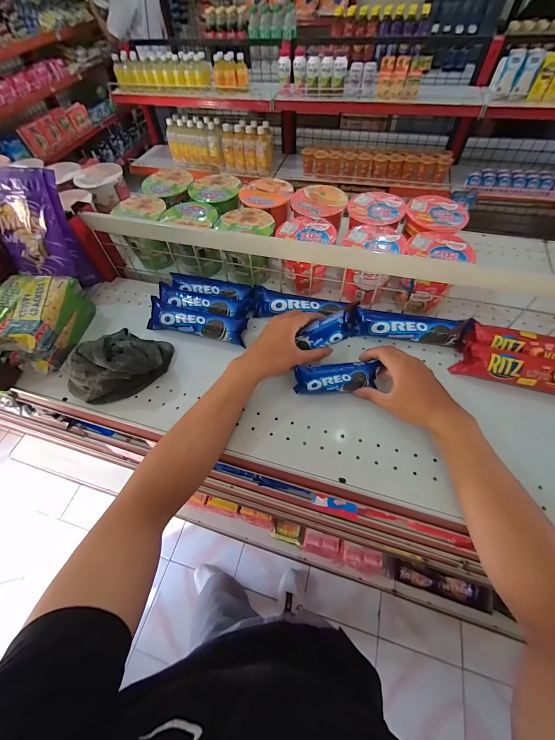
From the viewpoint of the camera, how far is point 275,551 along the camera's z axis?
1.141 m

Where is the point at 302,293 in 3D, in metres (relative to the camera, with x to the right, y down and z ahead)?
(0.050, -0.150, 0.565)

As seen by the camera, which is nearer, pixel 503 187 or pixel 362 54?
pixel 503 187

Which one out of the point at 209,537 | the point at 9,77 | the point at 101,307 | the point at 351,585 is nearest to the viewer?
the point at 101,307

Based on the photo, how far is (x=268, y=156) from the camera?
4.764 ft

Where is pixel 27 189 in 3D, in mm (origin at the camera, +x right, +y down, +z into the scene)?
(-429, -309, 491)

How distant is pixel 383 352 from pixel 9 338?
57.2 centimetres

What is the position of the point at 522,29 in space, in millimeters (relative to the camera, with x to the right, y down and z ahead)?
(1039, -1443, 1214)

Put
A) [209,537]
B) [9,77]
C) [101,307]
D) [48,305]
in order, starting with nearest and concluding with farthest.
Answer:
[48,305]
[101,307]
[209,537]
[9,77]

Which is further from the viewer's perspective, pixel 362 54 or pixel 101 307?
pixel 362 54

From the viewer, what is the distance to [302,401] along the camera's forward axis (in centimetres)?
44.6

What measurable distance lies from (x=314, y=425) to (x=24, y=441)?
156.7 cm

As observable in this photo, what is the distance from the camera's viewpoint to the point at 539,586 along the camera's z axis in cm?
26.6

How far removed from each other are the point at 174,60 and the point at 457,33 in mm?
1276

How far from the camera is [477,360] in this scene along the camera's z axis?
43.0cm

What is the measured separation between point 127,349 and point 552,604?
1.870 feet

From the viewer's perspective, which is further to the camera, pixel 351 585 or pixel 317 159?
pixel 317 159

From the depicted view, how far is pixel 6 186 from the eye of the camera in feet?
1.580

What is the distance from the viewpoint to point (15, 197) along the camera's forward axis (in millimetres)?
485

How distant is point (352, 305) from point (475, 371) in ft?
0.708

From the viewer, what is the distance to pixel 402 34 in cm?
131.8

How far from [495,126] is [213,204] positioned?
1.944m

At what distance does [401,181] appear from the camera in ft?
4.531
